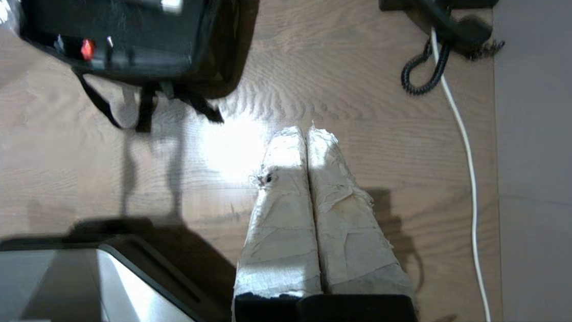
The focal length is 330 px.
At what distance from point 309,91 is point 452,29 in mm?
266

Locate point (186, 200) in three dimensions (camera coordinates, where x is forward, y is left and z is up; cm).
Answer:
(63.4, 19.0, -7.6)

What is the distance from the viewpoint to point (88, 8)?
1.601 feet

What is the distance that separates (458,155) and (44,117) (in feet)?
2.641

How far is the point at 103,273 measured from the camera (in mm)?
381

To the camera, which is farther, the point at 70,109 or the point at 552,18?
the point at 70,109

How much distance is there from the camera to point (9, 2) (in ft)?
2.083

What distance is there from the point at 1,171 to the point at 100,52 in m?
0.368

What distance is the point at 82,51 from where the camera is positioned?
493mm

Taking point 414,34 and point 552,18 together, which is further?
point 414,34

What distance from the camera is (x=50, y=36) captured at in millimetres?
490

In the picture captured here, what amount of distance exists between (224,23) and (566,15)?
19.42 inches

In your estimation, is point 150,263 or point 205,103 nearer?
point 150,263

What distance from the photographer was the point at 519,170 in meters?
0.577

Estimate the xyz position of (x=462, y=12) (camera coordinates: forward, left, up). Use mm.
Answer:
(627, -331, 278)

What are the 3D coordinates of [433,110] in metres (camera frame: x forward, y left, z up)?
(0.632, -0.278, 0.094)

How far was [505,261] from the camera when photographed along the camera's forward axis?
0.625 meters

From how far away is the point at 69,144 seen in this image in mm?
638

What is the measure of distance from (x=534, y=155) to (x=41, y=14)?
79.9 cm

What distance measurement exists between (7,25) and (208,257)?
0.610m

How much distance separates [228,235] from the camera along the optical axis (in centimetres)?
63.3
